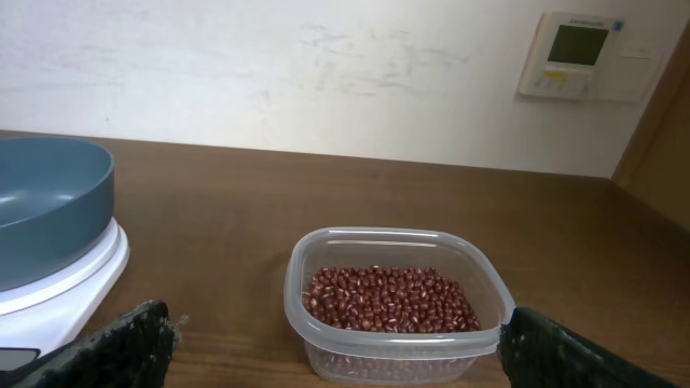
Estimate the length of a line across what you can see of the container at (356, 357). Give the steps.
Real span ≈ 15.8 cm
Edge pixels: (284, 306), (513, 306)
Span in pixels = 513 - 284 = 229 px
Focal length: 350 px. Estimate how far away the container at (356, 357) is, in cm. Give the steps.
Depth = focal length * real span / span in pixels = 350 * 15.8 / 229 = 24.1 cm
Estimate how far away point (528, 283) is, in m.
0.377
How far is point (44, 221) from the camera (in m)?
0.231
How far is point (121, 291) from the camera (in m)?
0.311
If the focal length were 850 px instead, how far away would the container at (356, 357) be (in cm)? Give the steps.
Depth = focal length * real span / span in pixels = 850 * 15.8 / 229 = 58.6 cm
